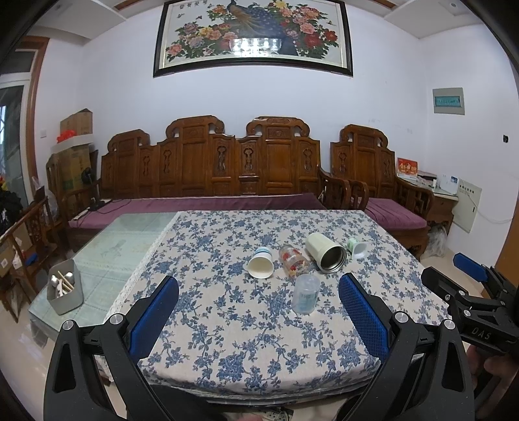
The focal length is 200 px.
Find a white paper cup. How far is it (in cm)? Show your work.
Pixel: (260, 266)
Edges: (254, 277), (271, 250)
Size in the image = sqrt((271 - 254)^2 + (277 - 250)^2) = 32 px
True size: about 9.0 cm
Depth = focal length * true size / size in the image = 200 * 9.0 / 32 = 56.2 cm
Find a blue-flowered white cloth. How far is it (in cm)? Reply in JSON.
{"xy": [233, 342], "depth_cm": 34.7}
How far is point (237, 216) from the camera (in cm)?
93.1
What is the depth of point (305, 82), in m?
1.382
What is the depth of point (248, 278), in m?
0.540
